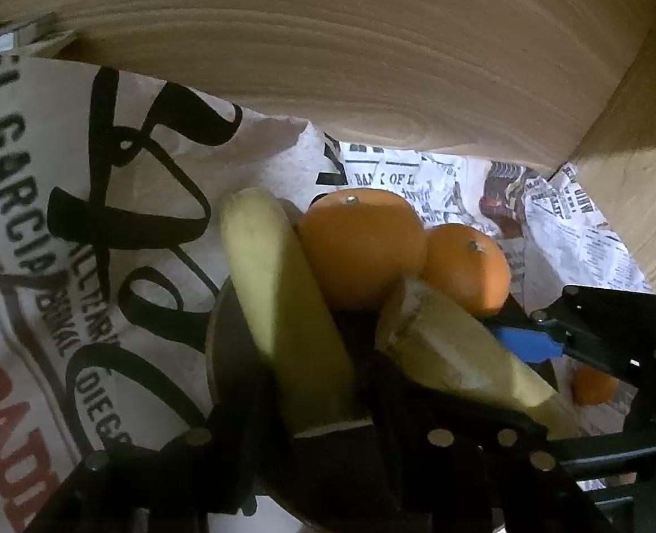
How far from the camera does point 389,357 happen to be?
12.7 centimetres

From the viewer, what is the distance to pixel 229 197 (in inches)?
6.11

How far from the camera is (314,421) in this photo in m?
0.106

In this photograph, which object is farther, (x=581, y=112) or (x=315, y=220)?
(x=581, y=112)

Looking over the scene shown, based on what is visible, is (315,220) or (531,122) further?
(531,122)

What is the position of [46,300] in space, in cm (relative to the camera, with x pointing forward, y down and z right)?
(8.8, 1.0, -9.5)

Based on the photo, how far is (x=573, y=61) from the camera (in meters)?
0.229

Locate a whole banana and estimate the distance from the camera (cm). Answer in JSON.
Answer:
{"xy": [281, 304], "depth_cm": 12.6}

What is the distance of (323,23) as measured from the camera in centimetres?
16.6

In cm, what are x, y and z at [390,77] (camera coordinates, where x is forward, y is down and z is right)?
(21.1, -13.1, 4.3)

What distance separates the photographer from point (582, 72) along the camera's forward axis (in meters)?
0.243

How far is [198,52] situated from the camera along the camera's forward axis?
0.153m

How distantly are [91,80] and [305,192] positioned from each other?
145 mm

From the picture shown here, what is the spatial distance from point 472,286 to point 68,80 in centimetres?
19.2

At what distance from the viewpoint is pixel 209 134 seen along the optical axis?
123 mm

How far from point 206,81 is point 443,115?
18.4 centimetres

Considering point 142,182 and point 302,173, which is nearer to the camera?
point 142,182

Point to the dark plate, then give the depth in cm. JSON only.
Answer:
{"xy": [222, 327], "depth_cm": 14.3}

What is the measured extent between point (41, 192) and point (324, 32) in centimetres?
17.2
